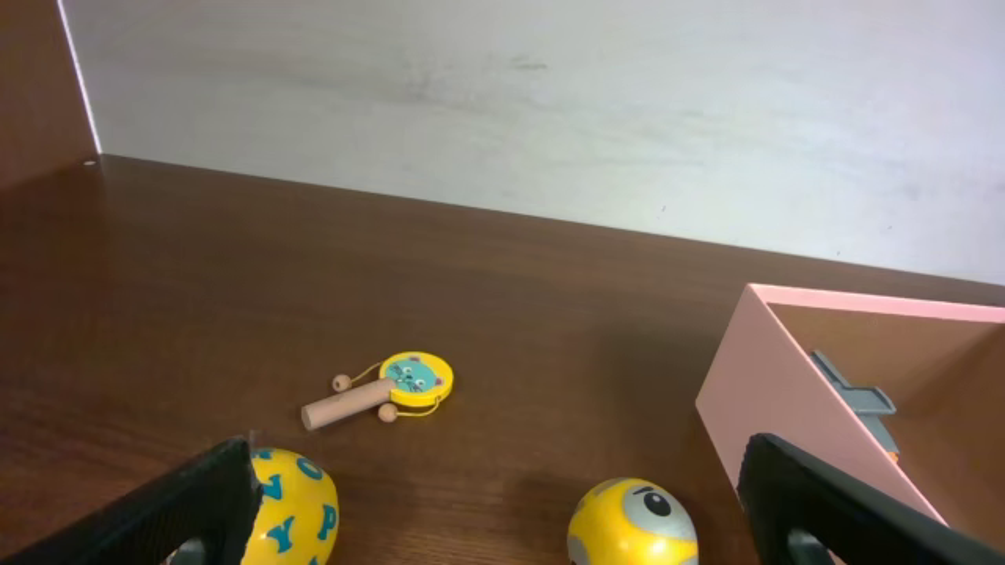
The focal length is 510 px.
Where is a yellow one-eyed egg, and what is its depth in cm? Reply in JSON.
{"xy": [630, 526], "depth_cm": 21.6}
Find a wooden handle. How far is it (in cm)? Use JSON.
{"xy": [343, 405], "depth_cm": 30.7}
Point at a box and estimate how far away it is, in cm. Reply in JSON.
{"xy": [919, 347], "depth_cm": 33.8}
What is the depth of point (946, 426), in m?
0.367
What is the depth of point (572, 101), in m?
0.554
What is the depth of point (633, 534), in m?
0.214
